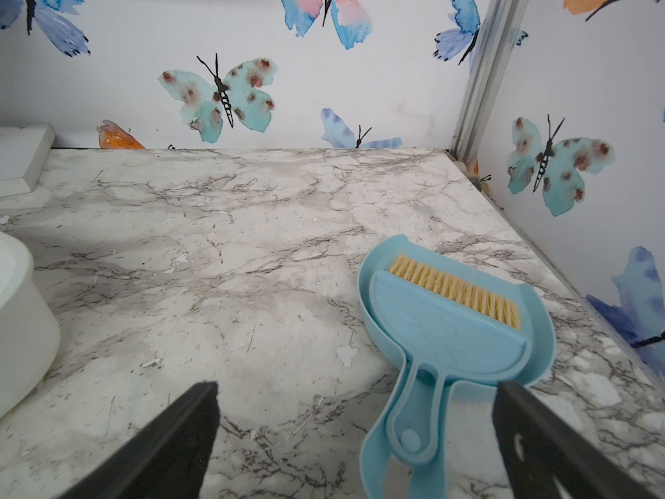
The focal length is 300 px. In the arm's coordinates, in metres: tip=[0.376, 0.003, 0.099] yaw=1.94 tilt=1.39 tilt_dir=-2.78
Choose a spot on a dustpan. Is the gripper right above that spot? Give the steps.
Dustpan: at (378, 469)
Where the gripper would land: (336, 493)
Offset right in the image ≈ 0.016 m
Offset up in the image ≈ 0.000 m
Image right, in the arm's axes = (cos(yaw), sin(yaw)) = (cos(1.94), sin(1.94)) = (-0.361, 0.933)
Image up, in the arm's axes = (-sin(yaw), cos(yaw)) = (-0.933, -0.361)
Move = offset right · image right + offset up · image up = 0.016 · (-0.361, 0.933) + 0.000 · (-0.933, -0.361) = (-0.006, 0.015) m
Target = tip + move = (0.376, 0.003) + (-0.006, 0.015) = (0.370, 0.018) m
Distance to move = √((-0.006)² + 0.015²) = 0.016 m
Lined up (within 0.02 m)? 0.016 < 0.02, so yes
